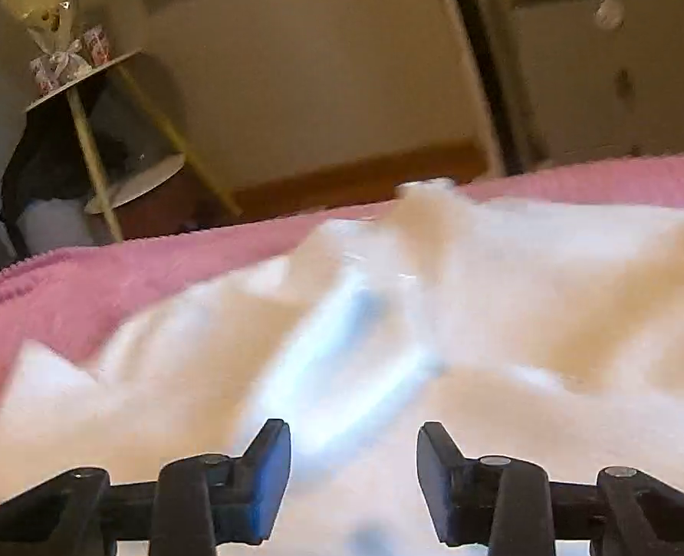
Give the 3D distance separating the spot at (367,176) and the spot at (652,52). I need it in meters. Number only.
1.06
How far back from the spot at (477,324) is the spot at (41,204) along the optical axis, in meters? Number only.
1.55
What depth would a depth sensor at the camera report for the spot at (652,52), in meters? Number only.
1.02
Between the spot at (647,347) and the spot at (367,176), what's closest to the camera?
spot at (647,347)
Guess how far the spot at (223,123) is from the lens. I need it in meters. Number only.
1.92
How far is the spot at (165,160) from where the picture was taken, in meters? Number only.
1.94
